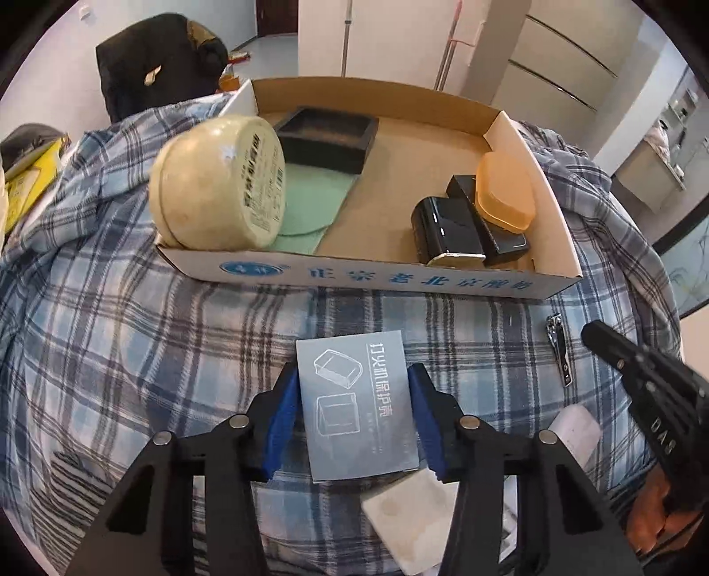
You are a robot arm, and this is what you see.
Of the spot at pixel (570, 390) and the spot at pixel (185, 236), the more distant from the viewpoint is the spot at pixel (570, 390).
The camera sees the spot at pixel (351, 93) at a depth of 190 mm.
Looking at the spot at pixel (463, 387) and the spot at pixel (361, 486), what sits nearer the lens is the spot at pixel (361, 486).
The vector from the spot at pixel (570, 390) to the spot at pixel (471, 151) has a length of 217 mm.
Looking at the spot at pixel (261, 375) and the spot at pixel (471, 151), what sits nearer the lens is the spot at pixel (261, 375).
